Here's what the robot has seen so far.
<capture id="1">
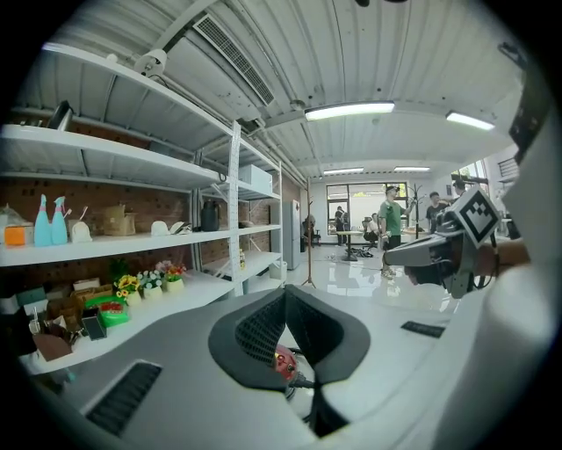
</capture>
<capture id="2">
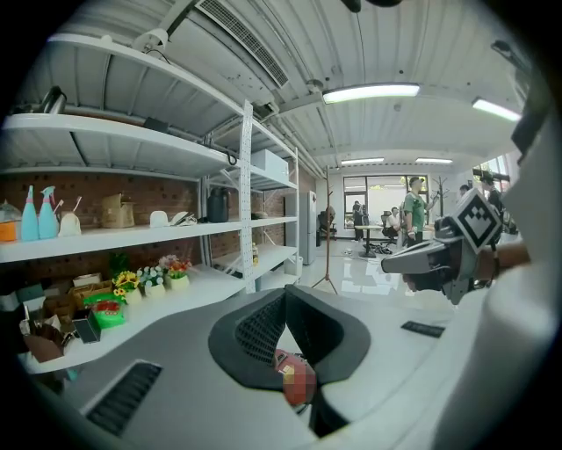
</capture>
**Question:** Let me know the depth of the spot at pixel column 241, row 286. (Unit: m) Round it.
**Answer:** 0.9m

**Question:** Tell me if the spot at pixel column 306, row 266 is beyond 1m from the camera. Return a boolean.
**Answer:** True

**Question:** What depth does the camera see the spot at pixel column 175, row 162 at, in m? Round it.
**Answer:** 0.6m

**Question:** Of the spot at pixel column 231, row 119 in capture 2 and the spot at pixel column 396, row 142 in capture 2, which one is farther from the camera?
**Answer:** The spot at pixel column 396, row 142 in capture 2

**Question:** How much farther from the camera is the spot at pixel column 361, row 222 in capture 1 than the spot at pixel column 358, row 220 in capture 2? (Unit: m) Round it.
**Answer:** 1.6m

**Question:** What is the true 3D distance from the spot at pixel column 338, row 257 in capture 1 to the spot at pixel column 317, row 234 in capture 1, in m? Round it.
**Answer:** 1.9m

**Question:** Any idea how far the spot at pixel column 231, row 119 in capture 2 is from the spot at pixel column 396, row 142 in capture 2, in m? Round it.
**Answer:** 3.9m

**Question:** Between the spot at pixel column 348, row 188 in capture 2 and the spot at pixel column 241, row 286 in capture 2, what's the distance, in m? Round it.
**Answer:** 5.3m

